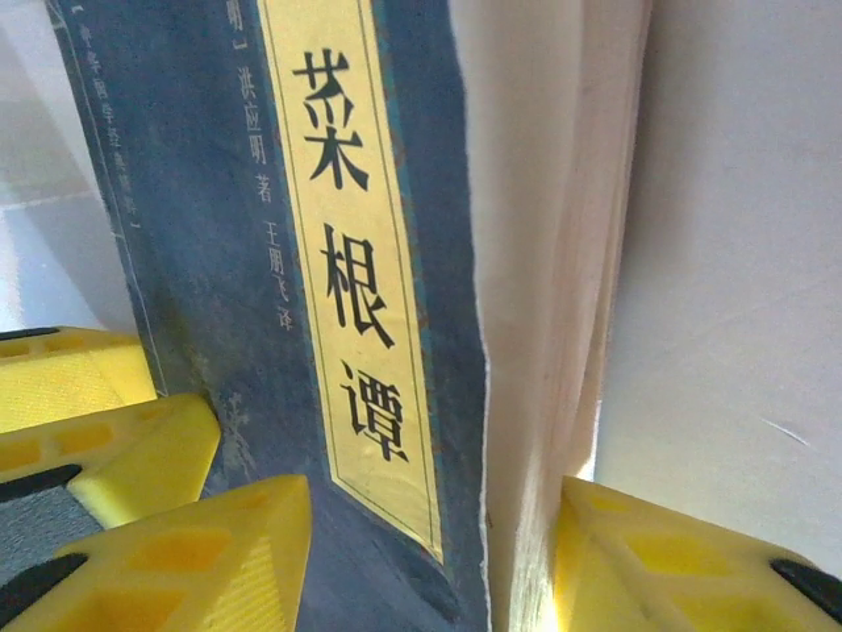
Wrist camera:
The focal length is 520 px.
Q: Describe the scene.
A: A worn, dark blue book with Chinese writing and a yellow title panel stands at a slight tilt in front of a gripper. Yellow gripper fingers with black parts show along the bottom and left edges. A plain, pale surface fills the right side.
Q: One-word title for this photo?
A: Book
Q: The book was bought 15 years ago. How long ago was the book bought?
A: 15 years ago
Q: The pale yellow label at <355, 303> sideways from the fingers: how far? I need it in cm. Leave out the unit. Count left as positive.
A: 1.1
